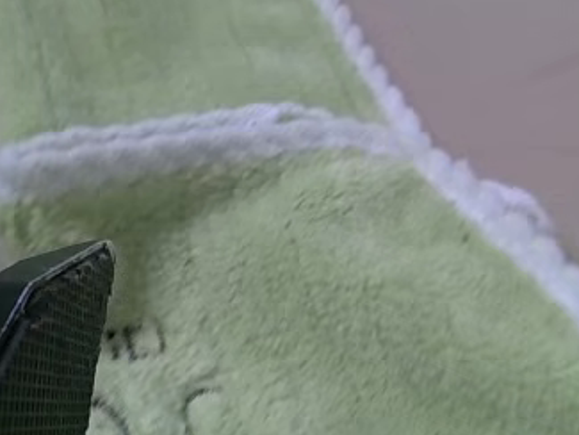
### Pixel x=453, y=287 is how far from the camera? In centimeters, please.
Its depth is about 15.4 cm.

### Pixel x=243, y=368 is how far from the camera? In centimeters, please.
Its depth is about 13.5 cm.

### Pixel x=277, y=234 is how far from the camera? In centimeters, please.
Its depth is about 14.8 cm.

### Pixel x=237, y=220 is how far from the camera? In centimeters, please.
Its depth is about 15.0 cm.

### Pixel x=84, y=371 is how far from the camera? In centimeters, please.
Its depth is about 9.0 cm.

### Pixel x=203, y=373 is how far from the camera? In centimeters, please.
Its depth is about 13.4 cm.

